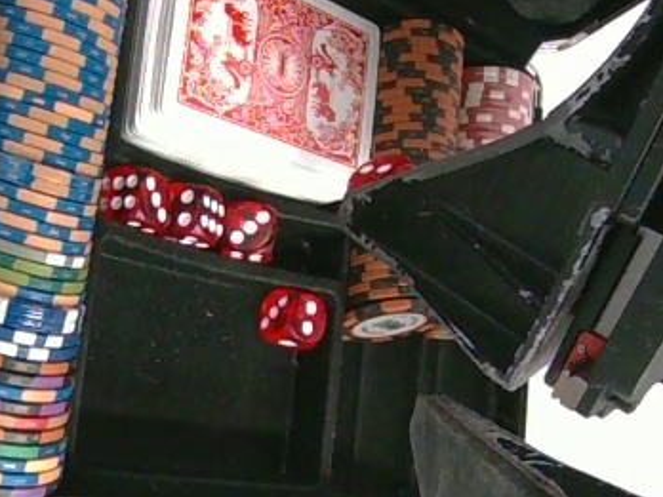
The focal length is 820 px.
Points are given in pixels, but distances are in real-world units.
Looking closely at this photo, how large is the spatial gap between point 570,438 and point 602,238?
0.265 m

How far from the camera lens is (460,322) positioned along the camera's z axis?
22.6cm

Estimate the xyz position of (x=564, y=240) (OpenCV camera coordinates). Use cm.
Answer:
(5.5, -0.1, 20.9)

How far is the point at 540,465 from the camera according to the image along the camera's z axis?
0.110 metres

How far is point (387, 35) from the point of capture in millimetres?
319

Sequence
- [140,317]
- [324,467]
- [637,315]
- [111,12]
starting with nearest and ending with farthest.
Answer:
[637,315] → [111,12] → [140,317] → [324,467]

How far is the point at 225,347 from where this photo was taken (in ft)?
0.931

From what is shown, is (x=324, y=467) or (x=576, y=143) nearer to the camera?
(x=576, y=143)

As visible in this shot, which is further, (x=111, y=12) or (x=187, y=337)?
(x=187, y=337)

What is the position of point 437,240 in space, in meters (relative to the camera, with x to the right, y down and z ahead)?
(0.028, -0.002, 0.235)

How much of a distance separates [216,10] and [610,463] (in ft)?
1.057

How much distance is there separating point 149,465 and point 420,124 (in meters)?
0.155

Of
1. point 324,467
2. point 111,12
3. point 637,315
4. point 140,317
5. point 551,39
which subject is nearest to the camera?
point 637,315

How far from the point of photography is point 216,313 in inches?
11.14

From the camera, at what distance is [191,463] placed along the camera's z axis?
0.879 feet

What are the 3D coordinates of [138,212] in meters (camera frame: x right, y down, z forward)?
(-0.059, -0.011, 0.244)

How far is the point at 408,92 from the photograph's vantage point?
31.1 centimetres

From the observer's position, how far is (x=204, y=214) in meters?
0.259

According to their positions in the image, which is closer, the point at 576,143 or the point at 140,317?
the point at 576,143

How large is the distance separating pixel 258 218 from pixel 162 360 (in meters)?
0.057

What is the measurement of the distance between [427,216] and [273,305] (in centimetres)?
7.8

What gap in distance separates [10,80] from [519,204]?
0.134m

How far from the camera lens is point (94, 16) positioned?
22.2cm
